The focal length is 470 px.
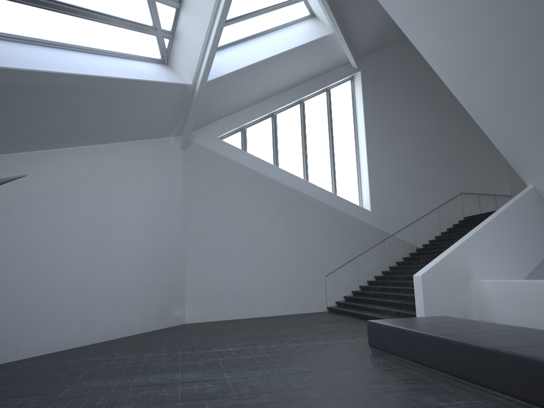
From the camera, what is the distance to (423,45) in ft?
38.5

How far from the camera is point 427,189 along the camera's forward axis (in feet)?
66.3

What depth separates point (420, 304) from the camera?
10.5 metres

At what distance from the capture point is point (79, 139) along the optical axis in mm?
11097

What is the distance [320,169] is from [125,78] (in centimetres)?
937

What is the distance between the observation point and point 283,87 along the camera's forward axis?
57.0 ft

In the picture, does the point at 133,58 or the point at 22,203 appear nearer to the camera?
the point at 22,203

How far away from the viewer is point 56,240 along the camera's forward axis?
398 inches

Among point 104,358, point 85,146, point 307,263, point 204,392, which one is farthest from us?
point 307,263

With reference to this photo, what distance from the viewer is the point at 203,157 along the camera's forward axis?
15.7 m

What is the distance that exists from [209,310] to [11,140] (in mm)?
8029

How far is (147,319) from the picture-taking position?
42.2 feet

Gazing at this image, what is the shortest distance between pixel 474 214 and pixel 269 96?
11031 millimetres

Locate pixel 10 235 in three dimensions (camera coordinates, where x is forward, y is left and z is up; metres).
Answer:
(9.06, 5.03, -0.60)

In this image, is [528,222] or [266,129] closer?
[528,222]

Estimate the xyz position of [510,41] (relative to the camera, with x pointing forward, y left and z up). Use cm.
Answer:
(947, -479, 327)

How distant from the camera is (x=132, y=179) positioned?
503 inches

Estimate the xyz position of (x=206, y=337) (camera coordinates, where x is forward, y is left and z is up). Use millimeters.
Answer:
(11147, 1540, -3161)

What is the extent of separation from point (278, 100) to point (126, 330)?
32.0 ft

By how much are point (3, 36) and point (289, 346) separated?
316 inches

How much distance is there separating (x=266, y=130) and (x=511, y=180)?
41.9 feet

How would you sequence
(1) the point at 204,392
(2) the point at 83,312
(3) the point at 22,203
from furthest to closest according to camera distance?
(2) the point at 83,312 > (3) the point at 22,203 > (1) the point at 204,392

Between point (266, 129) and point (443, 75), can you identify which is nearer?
point (443, 75)
